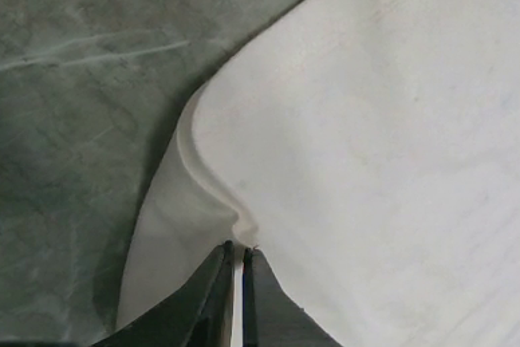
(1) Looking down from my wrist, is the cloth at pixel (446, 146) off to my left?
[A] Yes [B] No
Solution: [B] No
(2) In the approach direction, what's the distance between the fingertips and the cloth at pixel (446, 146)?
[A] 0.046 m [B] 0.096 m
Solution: [B] 0.096 m
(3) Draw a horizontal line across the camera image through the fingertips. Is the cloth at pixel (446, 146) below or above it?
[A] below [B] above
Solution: [B] above
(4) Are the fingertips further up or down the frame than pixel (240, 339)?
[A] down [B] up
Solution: [B] up
